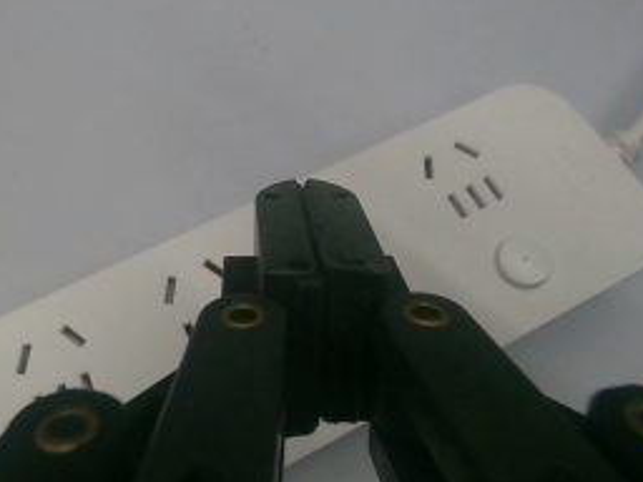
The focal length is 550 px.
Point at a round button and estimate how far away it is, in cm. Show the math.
Location: (521, 262)
Edge pixels: (501, 247), (544, 281)
Size in the image = √((544 − 501)² + (281 − 247)²) = 55 px
True size ≈ 1.4 cm
Distance from the camera = focal length × true size ÷ size in the image = 550 × 1.4 ÷ 55 = 14.0 cm
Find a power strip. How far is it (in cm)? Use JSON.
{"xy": [541, 192], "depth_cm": 16.0}
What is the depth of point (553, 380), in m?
0.169
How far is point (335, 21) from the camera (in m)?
0.233
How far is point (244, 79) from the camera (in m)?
0.222
